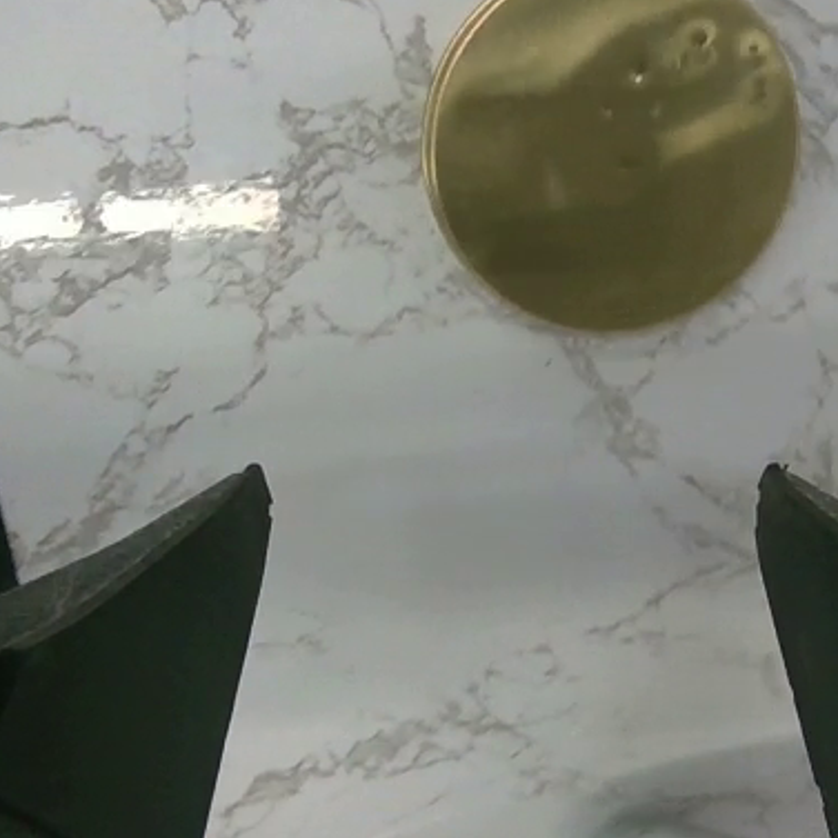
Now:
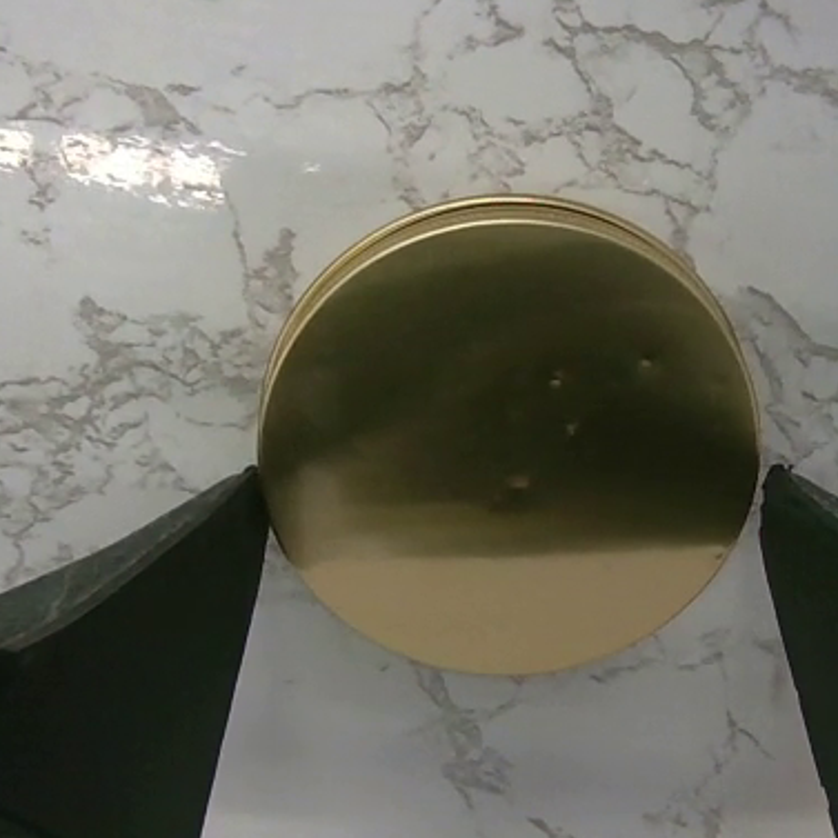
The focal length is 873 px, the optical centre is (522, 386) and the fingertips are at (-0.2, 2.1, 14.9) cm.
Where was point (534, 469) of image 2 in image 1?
[633, 153]
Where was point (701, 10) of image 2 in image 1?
out of view
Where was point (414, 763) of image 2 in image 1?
[584, 445]
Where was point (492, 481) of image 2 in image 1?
[605, 165]
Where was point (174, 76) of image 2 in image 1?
out of view
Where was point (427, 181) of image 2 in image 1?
out of view
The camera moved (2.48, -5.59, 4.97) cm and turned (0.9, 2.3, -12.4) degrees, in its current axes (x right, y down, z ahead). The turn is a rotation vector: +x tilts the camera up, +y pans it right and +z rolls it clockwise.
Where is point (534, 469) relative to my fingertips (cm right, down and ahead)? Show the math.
Match in image 1: (633, 153)
Lens distortion: small
With the camera's turn undone = (633, 153) rotated by (-0.9, -2.3, 12.4) degrees = (643, 194)
Disparity in y = 194 − 469 = -275 px
Pixels from centre = 194 − 386 = -192 px
Depth = (focal length × move down − pixels from centre × move ahead) / disparity = (873 × (-5.59) − (-192) × 4.97) / (-275) = (-4880.07 − (-954.24)) / (-275) = -3925.83 / (-275) = 14.3 cm
Right of the camera = (x − centre x) × depth / focal length = (534 − 522) × 14.3 / 873 = 0.2 cm
Down from the camera = (y − centre y) × depth / focal length = (469 − 386) × 14.3 / 873 = 1.4 cm
From the fingertips = (right, down, depth) − fingertips = (0.2, 1.4, 14.3) − (-0.2, 2.1, 14.9) = (0.4, -0.7, -0.6) cm
Between the fingers? yes
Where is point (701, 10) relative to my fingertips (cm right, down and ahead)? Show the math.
Match in image 1: out of view, so can't triangulate
Estimated depth ≈ 13.2 cm
Right of the camera = (x − centre x) × depth / focal length = (701 − 522) × 13.2 / 873 = 2.7 cm
Down from the camera = (y − centre y) × depth / focal length = (10 − 386) × 13.2 / 873 = -5.7 cm
From the fingertips = (right, down, depth) − fingertips = (2.7, -5.7, 13.2) − (-0.2, 2.1, 14.9) = (2.9, -7.8, -1.7) cm
Between the fingers? no
